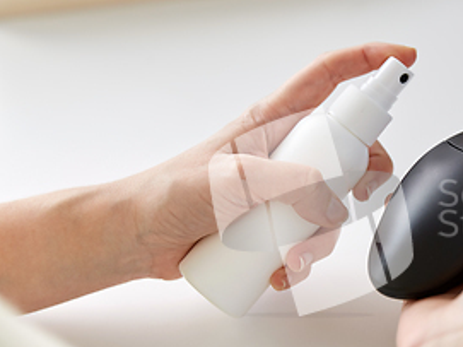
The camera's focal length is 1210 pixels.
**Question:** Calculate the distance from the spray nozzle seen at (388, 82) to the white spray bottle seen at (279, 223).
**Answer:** ~8.0 centimeters.

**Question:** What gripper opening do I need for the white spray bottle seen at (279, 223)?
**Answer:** ~3.6 centimeters.

